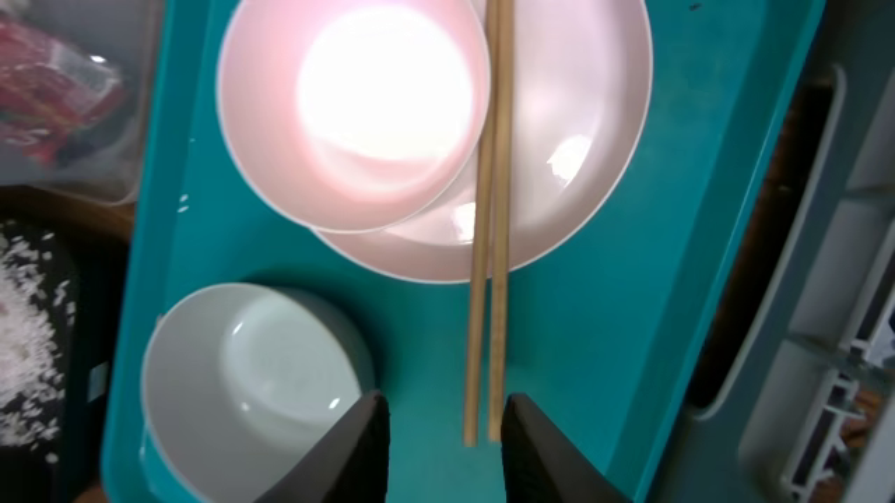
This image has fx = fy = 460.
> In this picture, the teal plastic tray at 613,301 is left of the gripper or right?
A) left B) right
B
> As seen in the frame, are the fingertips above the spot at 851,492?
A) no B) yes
B
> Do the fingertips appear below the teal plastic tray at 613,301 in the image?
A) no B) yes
B
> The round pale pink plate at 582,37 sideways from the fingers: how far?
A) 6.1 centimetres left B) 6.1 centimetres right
B
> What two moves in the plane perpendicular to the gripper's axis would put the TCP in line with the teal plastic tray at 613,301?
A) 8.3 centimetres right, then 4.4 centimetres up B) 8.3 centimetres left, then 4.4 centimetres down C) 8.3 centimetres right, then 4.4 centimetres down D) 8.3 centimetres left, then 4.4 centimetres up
C
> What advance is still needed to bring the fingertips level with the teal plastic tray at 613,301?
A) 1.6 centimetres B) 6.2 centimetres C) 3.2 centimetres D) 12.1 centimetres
D
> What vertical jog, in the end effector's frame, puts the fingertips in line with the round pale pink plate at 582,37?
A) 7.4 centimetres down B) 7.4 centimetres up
B
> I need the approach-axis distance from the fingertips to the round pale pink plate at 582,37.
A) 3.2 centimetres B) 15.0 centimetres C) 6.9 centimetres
B
